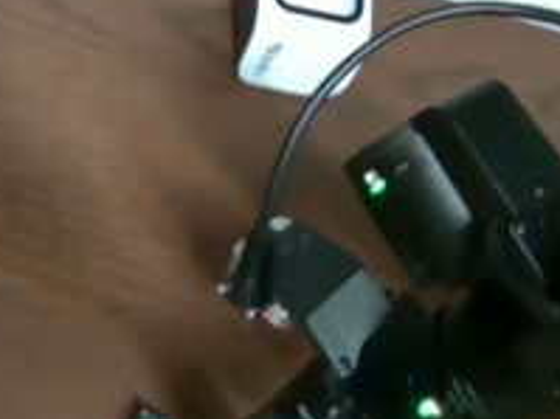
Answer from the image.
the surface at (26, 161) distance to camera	58 centimeters
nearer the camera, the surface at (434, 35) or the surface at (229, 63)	the surface at (229, 63)
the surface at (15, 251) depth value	55 centimeters
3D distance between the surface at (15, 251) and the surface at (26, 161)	7 centimeters
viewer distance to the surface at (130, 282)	57 centimeters
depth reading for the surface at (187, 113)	65 centimeters
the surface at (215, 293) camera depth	59 centimeters
